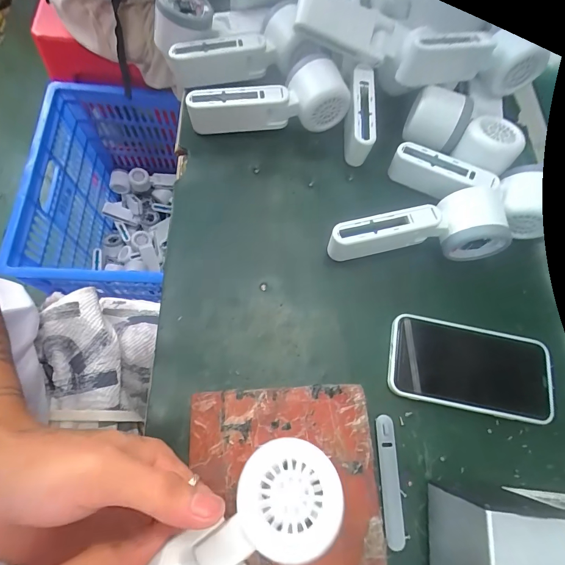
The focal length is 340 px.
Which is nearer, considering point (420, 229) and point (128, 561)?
point (128, 561)

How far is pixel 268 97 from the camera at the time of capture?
33.8 cm

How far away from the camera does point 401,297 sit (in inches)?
12.59

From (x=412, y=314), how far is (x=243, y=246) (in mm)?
171

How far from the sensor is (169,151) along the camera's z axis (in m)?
0.915

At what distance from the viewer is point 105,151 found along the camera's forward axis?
0.968 m

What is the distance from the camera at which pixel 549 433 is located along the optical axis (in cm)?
30.0

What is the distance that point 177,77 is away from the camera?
27.02 inches

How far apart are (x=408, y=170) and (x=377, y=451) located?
272 mm

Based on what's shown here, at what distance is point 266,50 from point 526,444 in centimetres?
46.3

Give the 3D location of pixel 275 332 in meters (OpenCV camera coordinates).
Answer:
(-0.006, 0.045, 0.307)

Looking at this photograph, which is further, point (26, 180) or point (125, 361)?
point (26, 180)

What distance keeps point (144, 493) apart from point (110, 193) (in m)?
1.067

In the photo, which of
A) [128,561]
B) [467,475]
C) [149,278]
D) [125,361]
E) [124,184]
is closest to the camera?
[128,561]

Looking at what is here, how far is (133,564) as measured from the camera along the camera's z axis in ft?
0.550

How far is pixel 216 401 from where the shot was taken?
247mm

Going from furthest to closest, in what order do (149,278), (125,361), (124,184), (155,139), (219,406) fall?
(124,184) > (155,139) > (149,278) > (125,361) > (219,406)

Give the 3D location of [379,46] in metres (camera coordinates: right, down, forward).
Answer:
(0.104, -0.251, 0.362)

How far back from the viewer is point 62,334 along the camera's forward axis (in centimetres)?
40.0

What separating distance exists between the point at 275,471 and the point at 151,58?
32.44 inches

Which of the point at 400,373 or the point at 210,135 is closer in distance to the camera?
the point at 400,373

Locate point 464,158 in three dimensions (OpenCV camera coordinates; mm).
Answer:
(187, -127, 349)

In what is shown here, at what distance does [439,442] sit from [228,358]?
194mm
